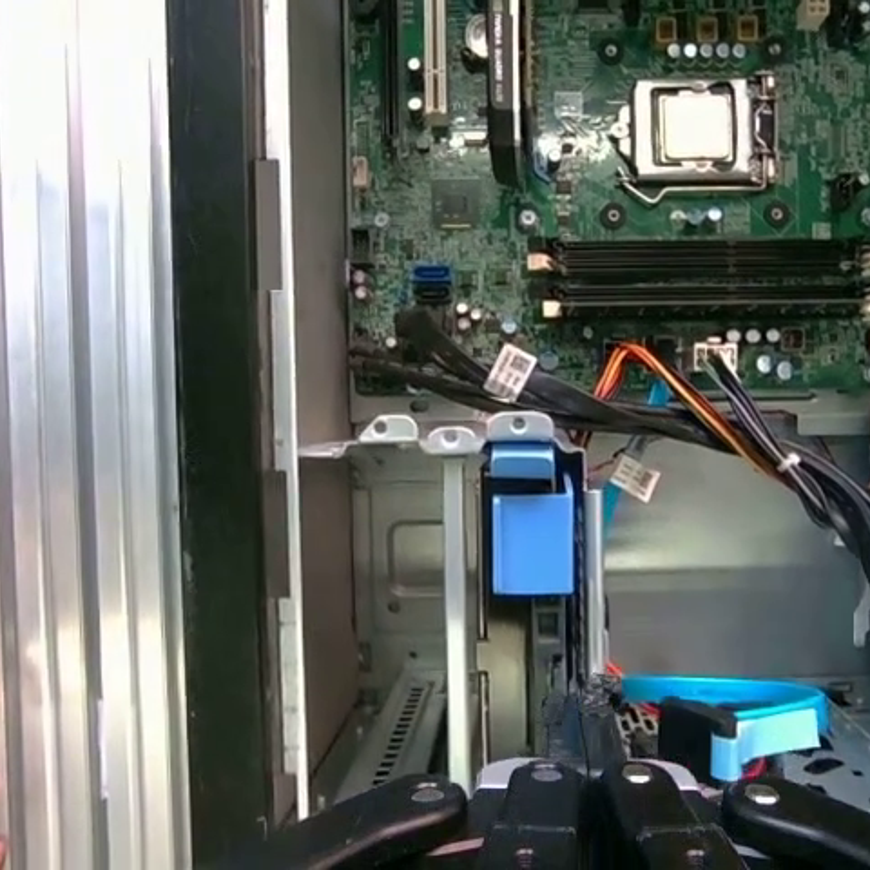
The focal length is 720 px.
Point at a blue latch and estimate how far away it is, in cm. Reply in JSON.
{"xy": [531, 493], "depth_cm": 19.0}
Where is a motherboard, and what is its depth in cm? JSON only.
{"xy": [584, 176], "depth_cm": 32.5}
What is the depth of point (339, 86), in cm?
32.6
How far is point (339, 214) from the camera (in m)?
0.313
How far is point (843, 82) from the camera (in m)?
0.326
